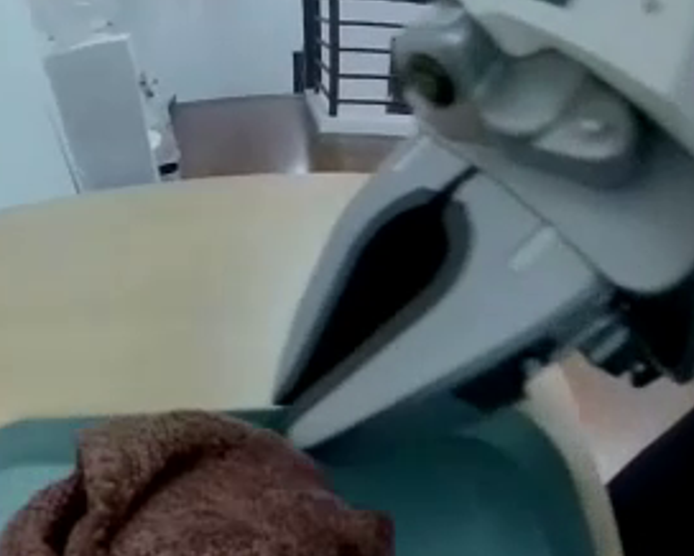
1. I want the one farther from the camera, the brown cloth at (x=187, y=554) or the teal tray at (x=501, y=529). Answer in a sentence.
From the camera's viewpoint, the farther of the brown cloth at (x=187, y=554) and the teal tray at (x=501, y=529) is the teal tray.
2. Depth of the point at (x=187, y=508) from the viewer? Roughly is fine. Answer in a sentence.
The point at (x=187, y=508) is at a depth of 66 mm.
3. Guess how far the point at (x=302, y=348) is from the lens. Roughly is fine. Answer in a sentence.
The camera is separated from the point at (x=302, y=348) by 138 mm.
